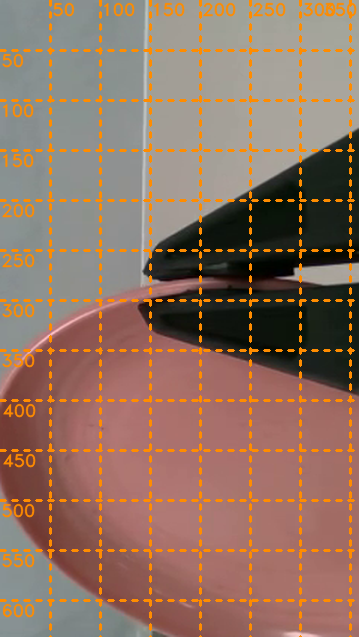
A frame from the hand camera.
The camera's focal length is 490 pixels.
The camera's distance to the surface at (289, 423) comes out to 15 centimetres.
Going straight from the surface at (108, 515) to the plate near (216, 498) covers 4 centimetres.
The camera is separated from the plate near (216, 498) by 17 centimetres.
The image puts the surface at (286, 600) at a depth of 18 centimetres.
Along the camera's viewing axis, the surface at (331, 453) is 15 centimetres out.
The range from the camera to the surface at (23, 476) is 17 centimetres.
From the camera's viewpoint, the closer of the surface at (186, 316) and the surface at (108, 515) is the surface at (186, 316).
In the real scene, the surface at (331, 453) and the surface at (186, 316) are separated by 8 centimetres, point to point.
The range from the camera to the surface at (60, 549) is 18 centimetres.
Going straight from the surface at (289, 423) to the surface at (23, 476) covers 10 centimetres.
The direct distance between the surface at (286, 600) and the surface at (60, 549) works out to 9 centimetres.
